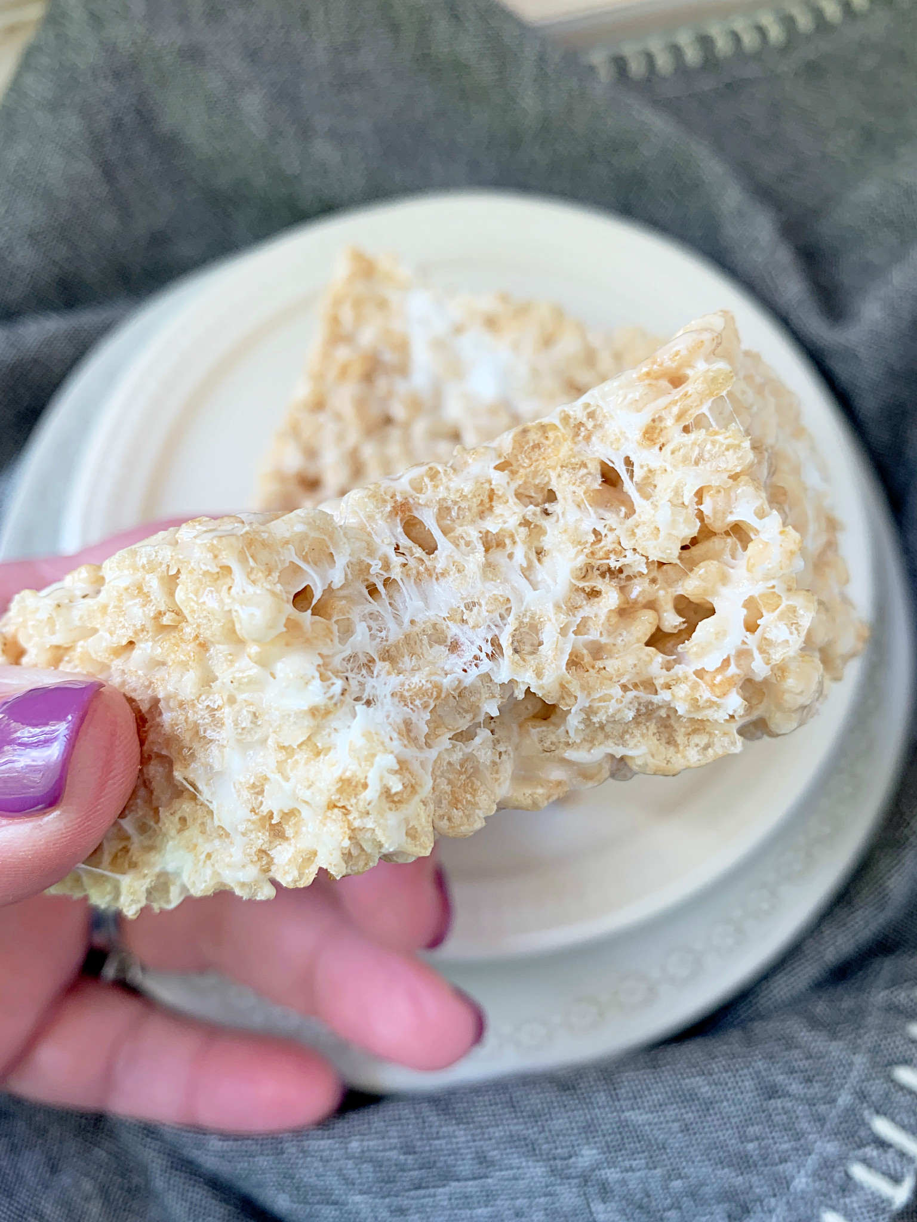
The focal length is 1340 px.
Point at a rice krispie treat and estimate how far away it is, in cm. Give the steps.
Position in the image: (423, 377)
Opposite edges: (280, 429), (640, 330)
Span in pixels = sqrt((640 - 280)**2 + (429 - 330)**2) = 373 px
Real span ~ 7.5 cm
Distance from the camera = focal length * real span / span in pixels = 1340 * 7.5 / 373 = 26.9 cm
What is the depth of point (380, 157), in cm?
32.7
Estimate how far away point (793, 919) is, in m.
0.28
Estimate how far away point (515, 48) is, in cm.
31.6
